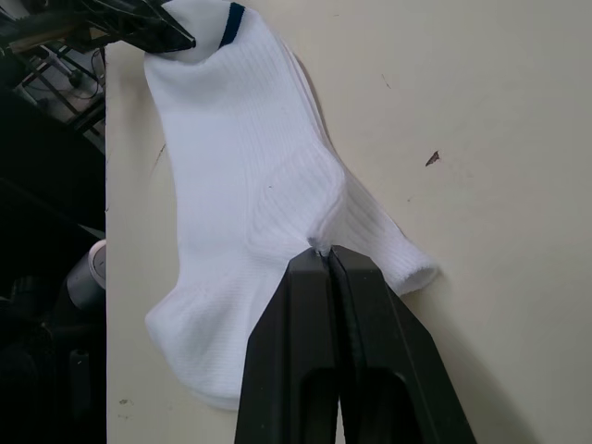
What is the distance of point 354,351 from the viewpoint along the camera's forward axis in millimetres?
61

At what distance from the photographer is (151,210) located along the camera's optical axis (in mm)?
211

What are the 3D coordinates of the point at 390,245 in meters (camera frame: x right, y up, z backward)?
(0.031, -0.008, -0.118)

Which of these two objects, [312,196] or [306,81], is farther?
[306,81]

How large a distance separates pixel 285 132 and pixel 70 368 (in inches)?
9.64

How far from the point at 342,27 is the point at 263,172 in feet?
0.351

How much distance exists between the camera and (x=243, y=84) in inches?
7.54

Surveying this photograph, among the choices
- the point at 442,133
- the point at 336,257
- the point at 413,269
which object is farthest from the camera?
the point at 442,133

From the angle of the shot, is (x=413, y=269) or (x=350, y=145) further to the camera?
(x=350, y=145)

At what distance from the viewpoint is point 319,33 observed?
21.1 cm

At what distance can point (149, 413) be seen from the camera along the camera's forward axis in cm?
15.6

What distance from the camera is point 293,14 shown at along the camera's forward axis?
229 millimetres

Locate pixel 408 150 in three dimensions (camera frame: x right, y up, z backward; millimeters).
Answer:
(48, 29, -152)

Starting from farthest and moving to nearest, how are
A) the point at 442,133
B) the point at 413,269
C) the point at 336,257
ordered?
the point at 442,133
the point at 413,269
the point at 336,257

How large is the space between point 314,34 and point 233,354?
183 mm

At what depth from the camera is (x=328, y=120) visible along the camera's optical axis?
0.582 feet

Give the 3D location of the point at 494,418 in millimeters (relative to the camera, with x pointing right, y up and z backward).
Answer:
(58, -58, -104)

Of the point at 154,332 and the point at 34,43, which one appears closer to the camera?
the point at 154,332

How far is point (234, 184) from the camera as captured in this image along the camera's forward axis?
0.552ft

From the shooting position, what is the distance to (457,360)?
113 millimetres

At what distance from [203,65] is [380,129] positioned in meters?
0.108

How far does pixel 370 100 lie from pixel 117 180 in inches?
6.57

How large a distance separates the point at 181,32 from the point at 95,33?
0.078 metres
